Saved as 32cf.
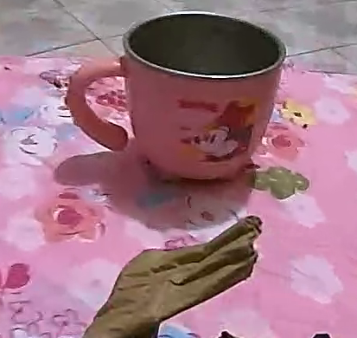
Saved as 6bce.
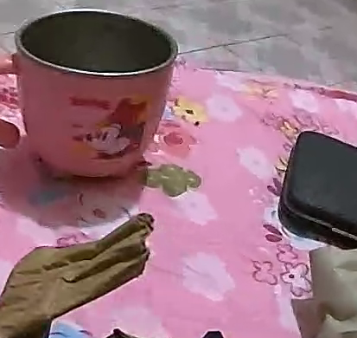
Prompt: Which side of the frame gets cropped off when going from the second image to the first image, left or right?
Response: right

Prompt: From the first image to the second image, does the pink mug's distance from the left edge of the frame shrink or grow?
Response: shrink

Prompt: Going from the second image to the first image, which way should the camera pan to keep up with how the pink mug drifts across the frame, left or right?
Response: right

